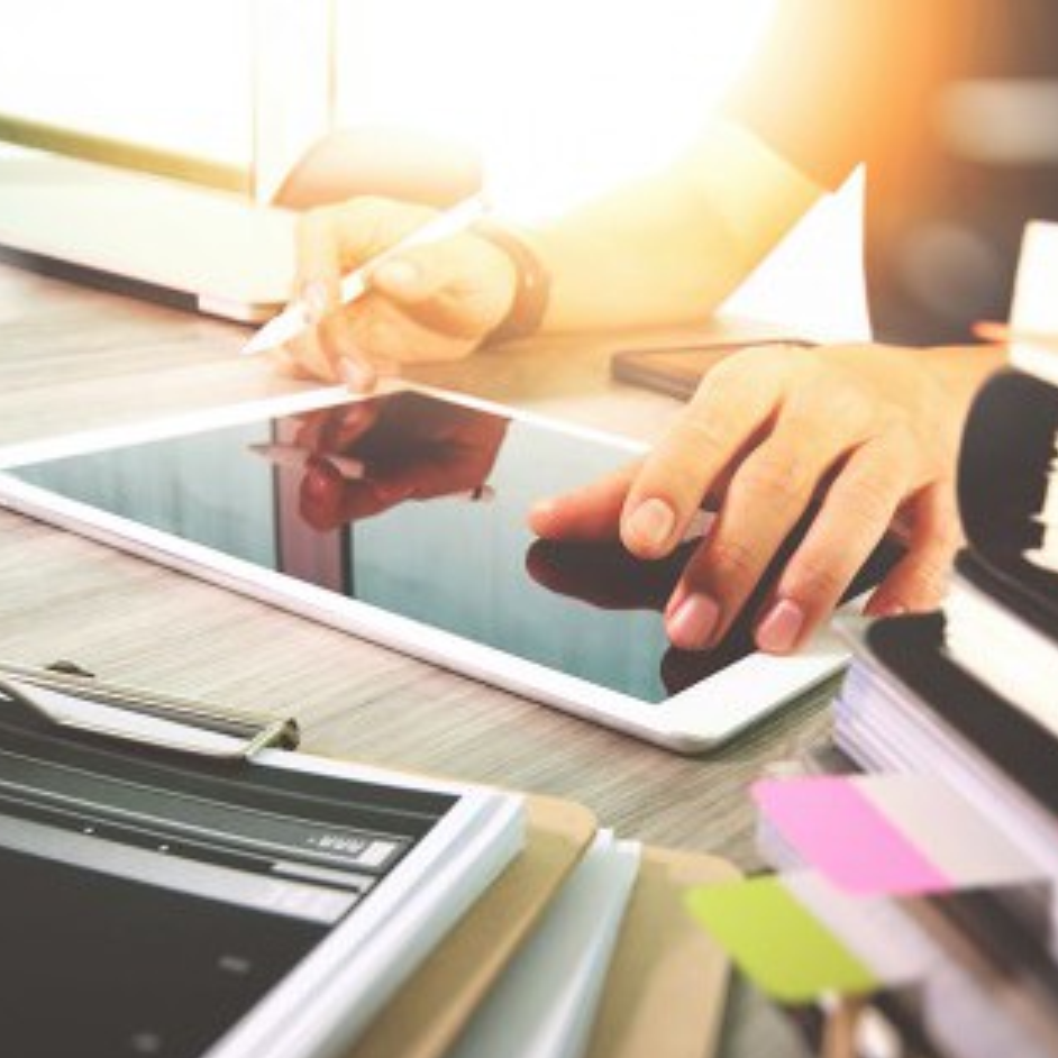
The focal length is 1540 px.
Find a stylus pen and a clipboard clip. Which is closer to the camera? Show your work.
Stylus pen: pixel (368, 267), depth ~ 58.7 cm
Clipboard clip: pixel (28, 689), depth ~ 27.3 cm
Comparison: 27.3 < 58.7
Closer to the camera: clipboard clip
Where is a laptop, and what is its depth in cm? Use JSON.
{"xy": [102, 234], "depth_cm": 73.4}
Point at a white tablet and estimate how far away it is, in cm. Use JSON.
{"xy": [409, 544], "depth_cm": 39.9}
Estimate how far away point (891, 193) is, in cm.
100.5
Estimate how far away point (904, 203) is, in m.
1.003
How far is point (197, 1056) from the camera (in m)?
0.195
